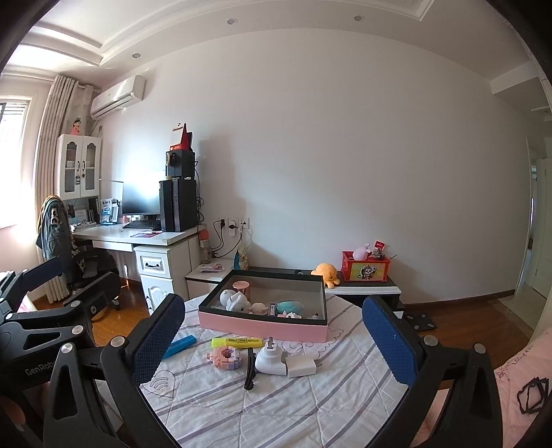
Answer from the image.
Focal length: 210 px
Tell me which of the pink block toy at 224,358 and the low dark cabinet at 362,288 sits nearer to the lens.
Should be the pink block toy.
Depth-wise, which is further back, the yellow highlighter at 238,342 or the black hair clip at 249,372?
The yellow highlighter lies farther out.
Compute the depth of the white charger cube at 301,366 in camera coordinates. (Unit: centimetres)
It's roughly 31.4 centimetres from the lens.
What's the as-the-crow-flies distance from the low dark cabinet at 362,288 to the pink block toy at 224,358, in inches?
Best guess: 47.7 inches.
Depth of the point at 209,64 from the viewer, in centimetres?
I'd estimate 144.0 centimetres.
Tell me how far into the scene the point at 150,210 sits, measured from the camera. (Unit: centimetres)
The depth is 158.6 centimetres.
